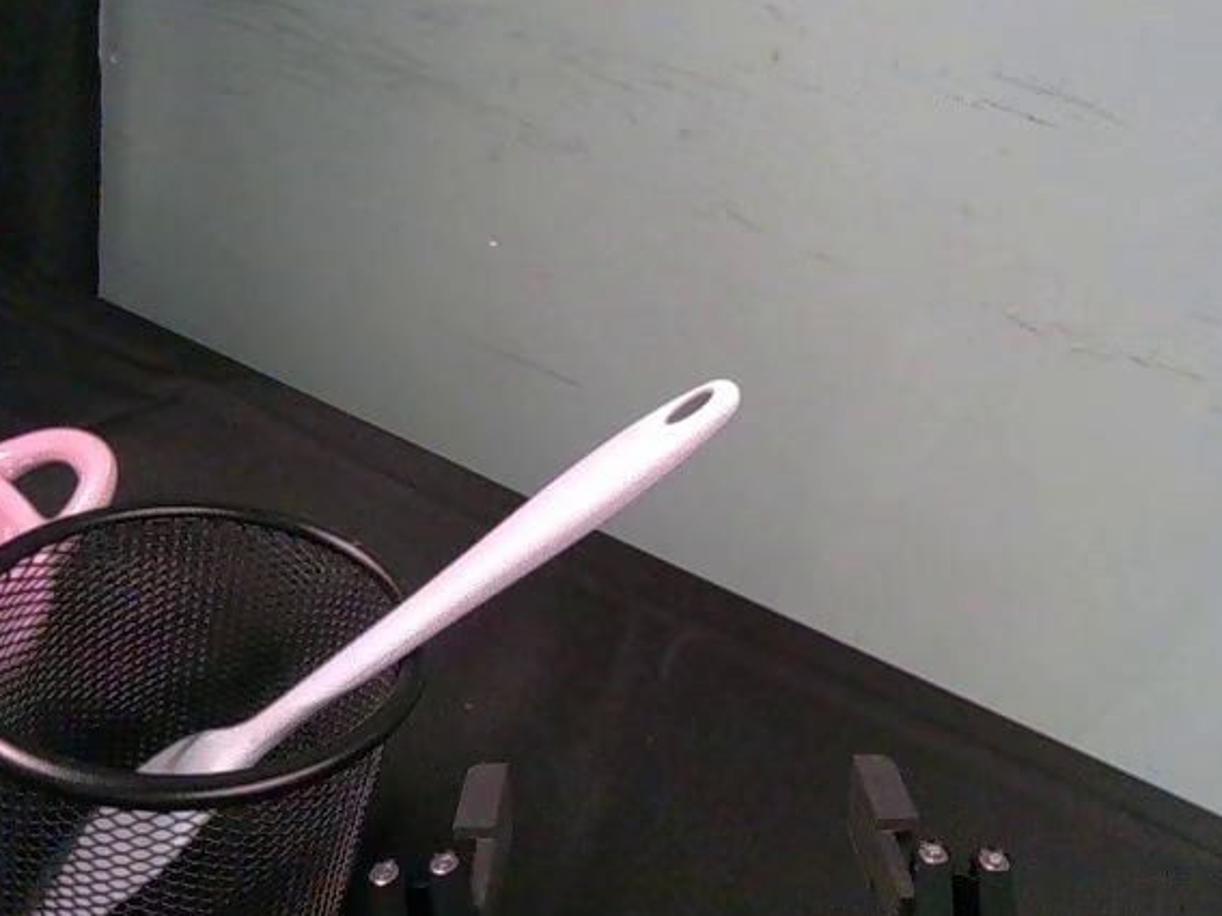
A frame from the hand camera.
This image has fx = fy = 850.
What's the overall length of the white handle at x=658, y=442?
13.0 cm

